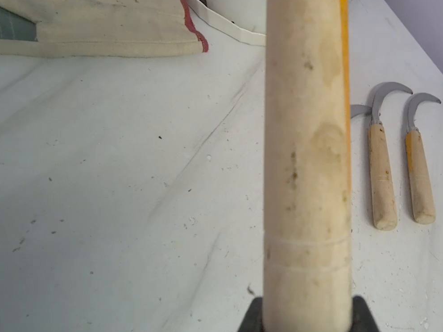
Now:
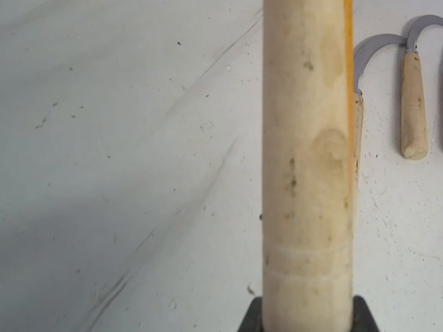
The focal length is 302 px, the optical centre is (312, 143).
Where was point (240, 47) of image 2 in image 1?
[219, 134]
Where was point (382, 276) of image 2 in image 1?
out of view
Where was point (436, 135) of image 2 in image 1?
[403, 201]
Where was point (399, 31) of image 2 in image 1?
[364, 100]
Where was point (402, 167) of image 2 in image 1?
[375, 238]
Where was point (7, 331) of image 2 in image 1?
out of view
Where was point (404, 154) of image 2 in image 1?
[376, 226]
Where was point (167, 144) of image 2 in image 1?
[151, 248]
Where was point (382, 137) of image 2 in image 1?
[355, 210]
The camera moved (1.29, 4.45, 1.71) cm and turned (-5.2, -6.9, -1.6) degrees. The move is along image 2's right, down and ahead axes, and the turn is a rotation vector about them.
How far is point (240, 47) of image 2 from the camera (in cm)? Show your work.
Same point in image 1: (219, 134)
Lens distortion: small, but non-square pixels can throw off triangulation
Depth by eye ≈ 26.6 cm
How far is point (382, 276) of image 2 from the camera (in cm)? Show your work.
Same point in image 1: out of view, so can't triangulate
Depth by eye ≈ 23.0 cm
